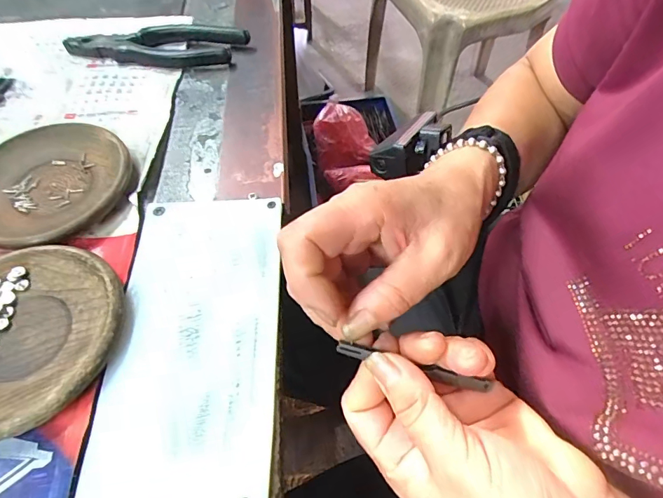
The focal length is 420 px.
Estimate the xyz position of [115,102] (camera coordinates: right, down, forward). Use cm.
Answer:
(-18.9, -12.8, 37.0)

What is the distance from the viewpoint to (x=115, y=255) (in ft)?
0.932

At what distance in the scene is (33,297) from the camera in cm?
25.9

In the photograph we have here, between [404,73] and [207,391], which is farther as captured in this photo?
[404,73]

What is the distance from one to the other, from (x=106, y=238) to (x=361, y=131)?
90.6cm

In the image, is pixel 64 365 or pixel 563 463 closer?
pixel 563 463

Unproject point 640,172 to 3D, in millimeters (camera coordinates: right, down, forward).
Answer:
(152, -38, 208)

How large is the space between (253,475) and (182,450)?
38mm

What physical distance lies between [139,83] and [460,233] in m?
0.329

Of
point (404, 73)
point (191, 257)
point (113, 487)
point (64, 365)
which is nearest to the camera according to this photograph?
point (113, 487)

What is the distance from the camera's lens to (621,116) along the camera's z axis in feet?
0.724

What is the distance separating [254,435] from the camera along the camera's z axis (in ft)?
0.716

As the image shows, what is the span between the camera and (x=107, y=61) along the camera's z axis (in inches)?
15.93

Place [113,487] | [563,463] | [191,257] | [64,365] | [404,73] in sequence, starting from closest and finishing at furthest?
[563,463], [113,487], [64,365], [191,257], [404,73]

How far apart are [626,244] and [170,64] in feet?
1.268

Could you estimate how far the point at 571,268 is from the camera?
0.838 ft

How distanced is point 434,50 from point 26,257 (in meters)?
0.968

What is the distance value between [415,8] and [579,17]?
2.765 feet

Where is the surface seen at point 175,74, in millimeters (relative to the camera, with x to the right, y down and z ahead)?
(-144, -161, 390)

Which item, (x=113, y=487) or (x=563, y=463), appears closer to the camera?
(x=563, y=463)

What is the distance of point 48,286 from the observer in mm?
262

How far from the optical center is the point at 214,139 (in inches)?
13.67

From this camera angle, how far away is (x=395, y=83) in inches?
58.89
